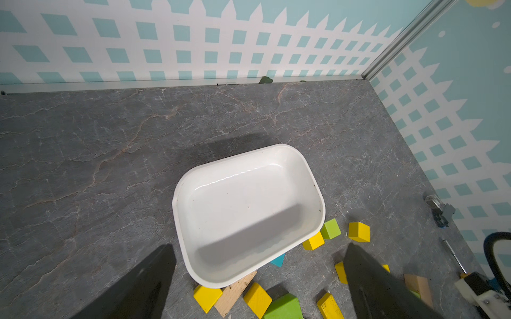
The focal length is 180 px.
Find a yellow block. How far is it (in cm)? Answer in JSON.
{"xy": [206, 296], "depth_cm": 25.1}
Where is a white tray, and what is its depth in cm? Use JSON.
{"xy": [249, 203], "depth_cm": 34.7}
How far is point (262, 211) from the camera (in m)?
0.349
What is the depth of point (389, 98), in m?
0.650
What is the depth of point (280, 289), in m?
0.309
